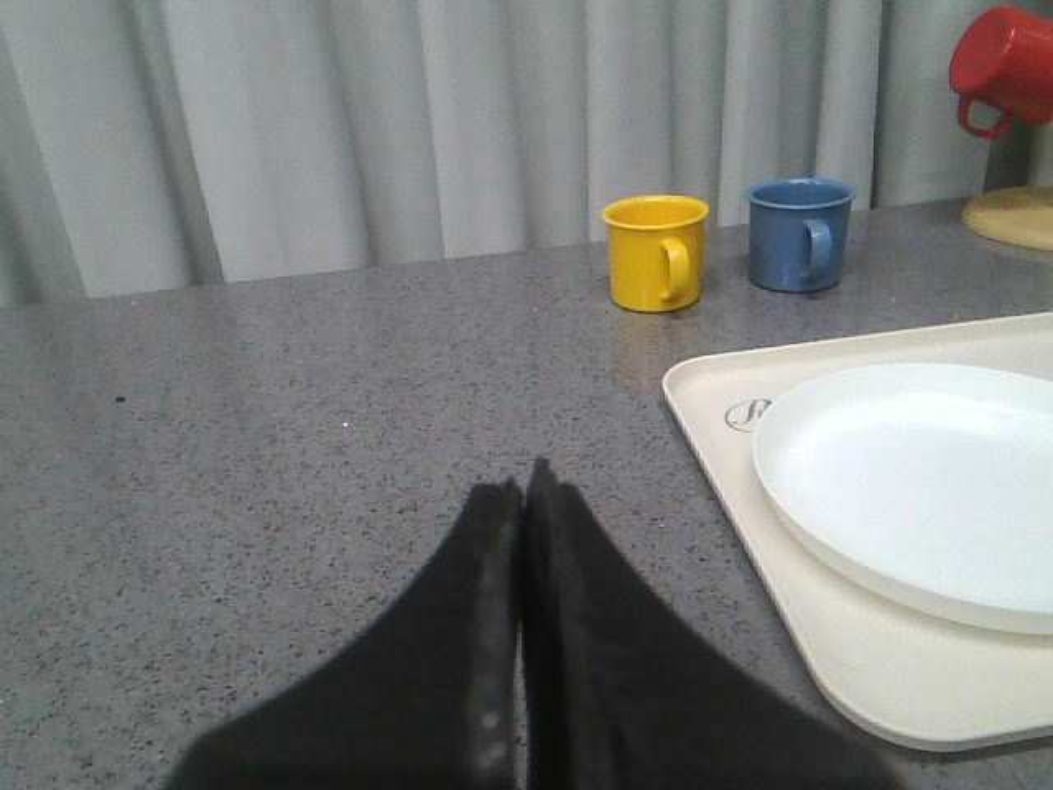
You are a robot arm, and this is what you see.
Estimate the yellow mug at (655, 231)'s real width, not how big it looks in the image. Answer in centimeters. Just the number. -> 6.6
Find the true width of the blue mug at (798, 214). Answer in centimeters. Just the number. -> 6.7
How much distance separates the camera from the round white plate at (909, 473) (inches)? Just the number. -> 15.1
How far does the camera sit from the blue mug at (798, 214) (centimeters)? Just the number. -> 56.3
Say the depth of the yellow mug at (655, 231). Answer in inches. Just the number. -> 21.6
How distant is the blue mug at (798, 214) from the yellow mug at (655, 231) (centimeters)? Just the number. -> 10.3
